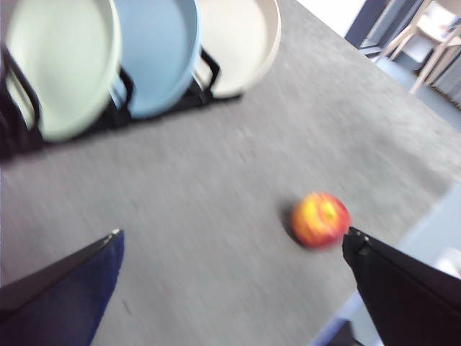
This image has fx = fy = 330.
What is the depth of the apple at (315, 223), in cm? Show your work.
True size ≈ 7.9 cm
Endpoints: (297, 241), (339, 200)
Apparent size = √((339 - 297)² + (241 - 200)²) = 59 px
Depth = focal length × true size / apparent size = 330 × 7.9 / 59 = 44.2 cm
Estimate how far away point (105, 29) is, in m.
0.381
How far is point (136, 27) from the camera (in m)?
0.482
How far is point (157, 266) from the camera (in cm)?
37.4
